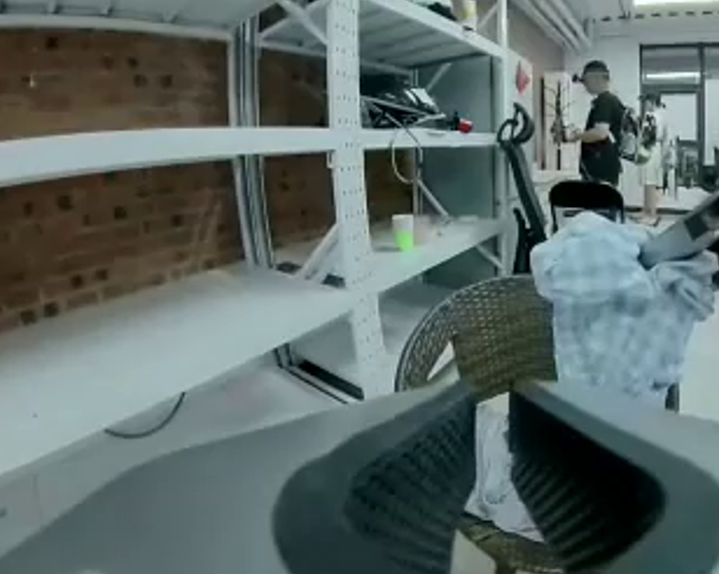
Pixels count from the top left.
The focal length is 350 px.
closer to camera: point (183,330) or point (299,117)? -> Point (183,330)
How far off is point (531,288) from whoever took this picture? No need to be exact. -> 729 millimetres
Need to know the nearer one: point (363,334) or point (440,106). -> Point (363,334)
